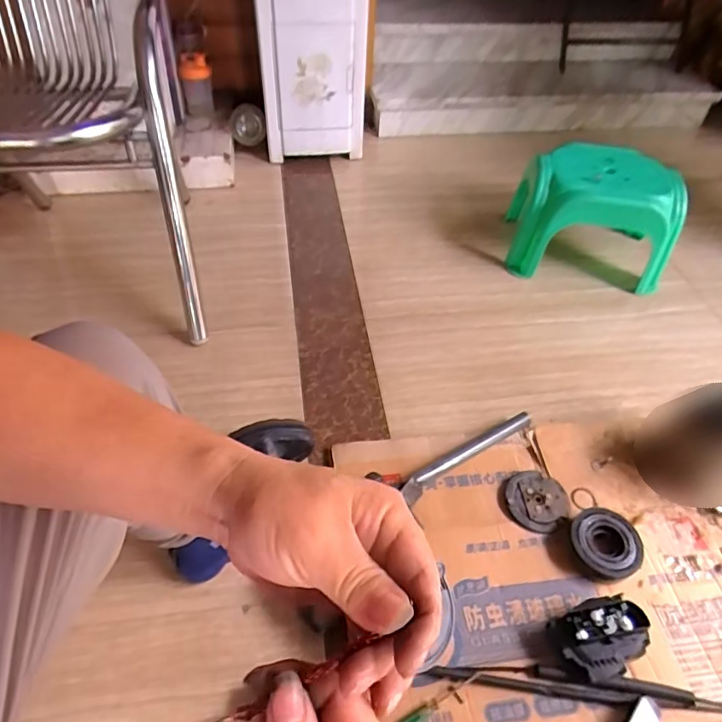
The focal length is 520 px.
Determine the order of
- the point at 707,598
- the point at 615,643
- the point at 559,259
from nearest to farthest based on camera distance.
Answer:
the point at 615,643, the point at 707,598, the point at 559,259

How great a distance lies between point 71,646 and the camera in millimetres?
692

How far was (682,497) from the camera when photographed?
0.797 m

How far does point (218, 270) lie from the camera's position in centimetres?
121.1

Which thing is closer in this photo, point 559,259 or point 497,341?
point 497,341

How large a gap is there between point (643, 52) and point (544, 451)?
7.061 feet

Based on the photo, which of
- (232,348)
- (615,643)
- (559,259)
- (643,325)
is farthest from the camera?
(559,259)

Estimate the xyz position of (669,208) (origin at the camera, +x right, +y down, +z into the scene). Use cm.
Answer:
(69.5, -34.3, 116.1)

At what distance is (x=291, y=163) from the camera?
64.49 inches

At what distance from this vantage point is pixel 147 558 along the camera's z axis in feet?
2.540

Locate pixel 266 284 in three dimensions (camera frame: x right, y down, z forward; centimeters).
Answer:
(-22.2, -18.0, 121.7)

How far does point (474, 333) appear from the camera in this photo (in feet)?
3.778

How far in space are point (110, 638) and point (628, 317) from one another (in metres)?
1.217

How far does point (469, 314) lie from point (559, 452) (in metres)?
0.400

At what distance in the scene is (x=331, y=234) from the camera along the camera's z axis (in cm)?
146.5

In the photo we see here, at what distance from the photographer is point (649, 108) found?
1.966m

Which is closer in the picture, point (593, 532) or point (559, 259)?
point (593, 532)

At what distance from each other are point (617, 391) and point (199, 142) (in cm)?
126.9

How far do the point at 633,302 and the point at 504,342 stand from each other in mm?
393

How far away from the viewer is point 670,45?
86.38 inches

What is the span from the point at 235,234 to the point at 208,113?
1.761ft

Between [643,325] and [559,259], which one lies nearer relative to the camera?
[643,325]

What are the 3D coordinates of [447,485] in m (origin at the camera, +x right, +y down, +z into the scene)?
(0.147, 0.210, 0.873)
